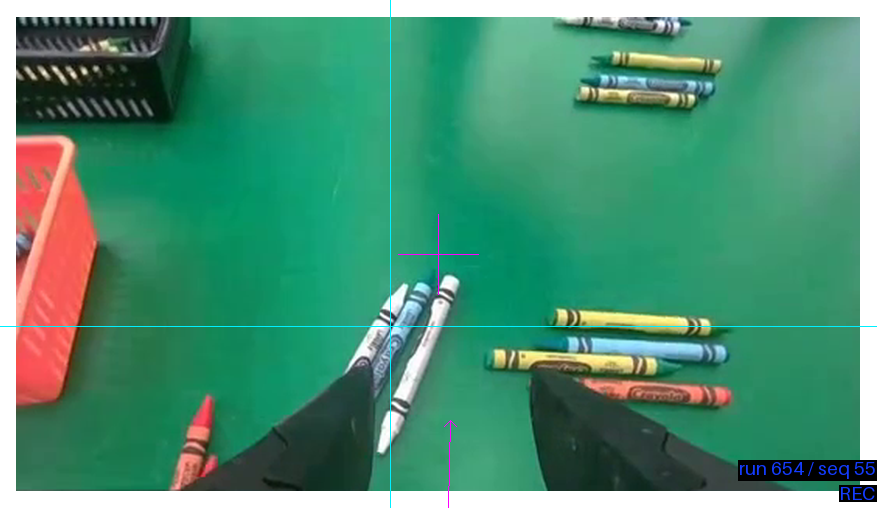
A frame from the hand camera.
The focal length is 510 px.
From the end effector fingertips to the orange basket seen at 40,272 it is 17.2cm.
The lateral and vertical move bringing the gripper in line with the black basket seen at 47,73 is 20.1cm to the left and 7.9cm up.
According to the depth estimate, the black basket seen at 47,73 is 26.2cm from the camera.
